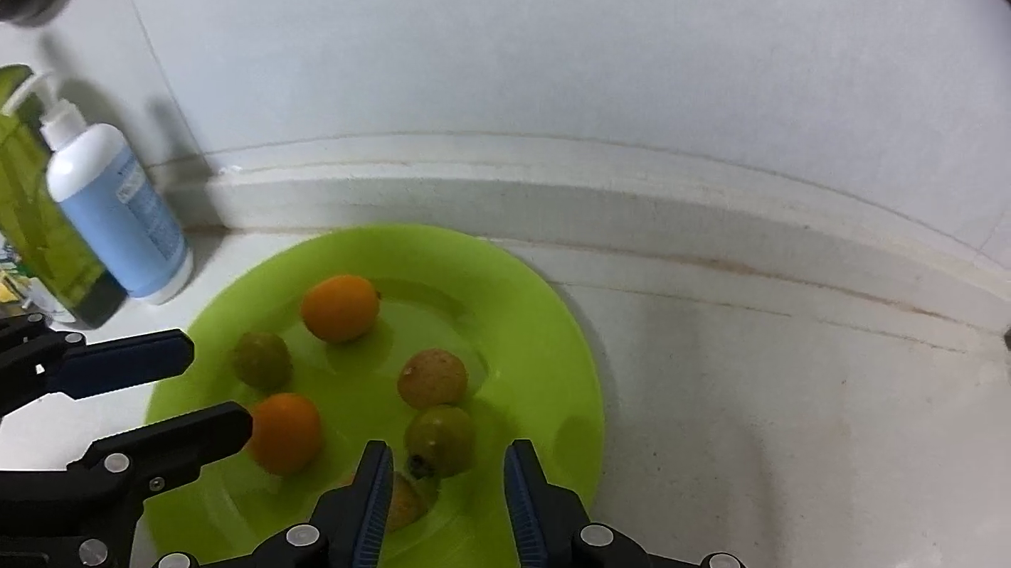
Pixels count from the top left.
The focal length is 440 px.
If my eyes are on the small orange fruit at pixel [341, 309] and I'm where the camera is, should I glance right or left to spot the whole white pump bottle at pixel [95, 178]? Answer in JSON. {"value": "left"}
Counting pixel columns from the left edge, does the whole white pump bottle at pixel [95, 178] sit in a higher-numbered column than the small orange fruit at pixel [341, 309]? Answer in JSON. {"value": "no"}
